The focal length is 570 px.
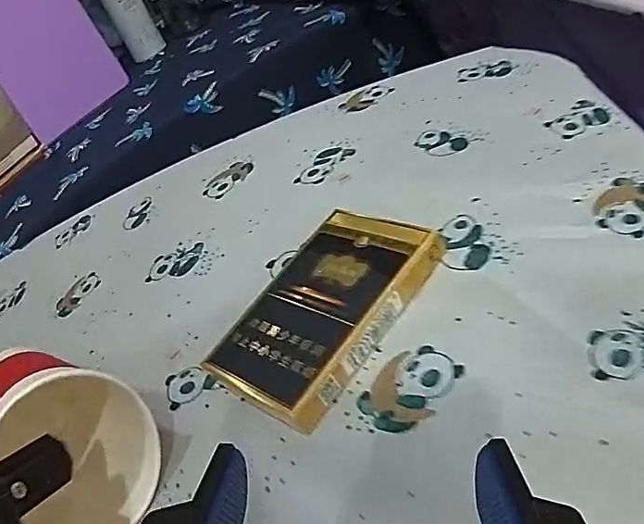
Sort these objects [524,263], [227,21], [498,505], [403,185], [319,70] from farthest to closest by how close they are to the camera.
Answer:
1. [227,21]
2. [319,70]
3. [403,185]
4. [524,263]
5. [498,505]

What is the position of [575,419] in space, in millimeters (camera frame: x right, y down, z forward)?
(74, 46, 153)

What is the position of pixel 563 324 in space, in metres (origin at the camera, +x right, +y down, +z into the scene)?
(0.081, 0.020, 0.179)

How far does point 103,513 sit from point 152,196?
0.24m

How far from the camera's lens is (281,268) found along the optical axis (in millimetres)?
241

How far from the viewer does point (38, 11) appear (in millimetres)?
689

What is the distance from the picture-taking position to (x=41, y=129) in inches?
28.74

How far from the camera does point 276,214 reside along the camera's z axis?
0.29 m

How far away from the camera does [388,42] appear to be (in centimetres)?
68.8

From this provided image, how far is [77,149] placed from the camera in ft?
2.17

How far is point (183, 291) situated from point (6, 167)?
562mm

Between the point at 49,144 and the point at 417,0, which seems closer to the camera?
the point at 417,0

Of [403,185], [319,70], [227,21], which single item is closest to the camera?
[403,185]

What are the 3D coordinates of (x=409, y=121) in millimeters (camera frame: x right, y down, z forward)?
(48, -80, 317)

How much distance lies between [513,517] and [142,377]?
0.646 ft

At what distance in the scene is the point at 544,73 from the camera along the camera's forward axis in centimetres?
31.1

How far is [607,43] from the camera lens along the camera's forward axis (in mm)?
505

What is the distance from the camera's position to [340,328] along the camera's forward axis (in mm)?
203

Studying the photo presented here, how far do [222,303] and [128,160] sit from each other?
37.7cm

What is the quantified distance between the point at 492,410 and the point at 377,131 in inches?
7.71

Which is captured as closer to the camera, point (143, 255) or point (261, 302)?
point (261, 302)

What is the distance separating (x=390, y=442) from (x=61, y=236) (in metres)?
0.33

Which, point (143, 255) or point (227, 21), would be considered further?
point (227, 21)
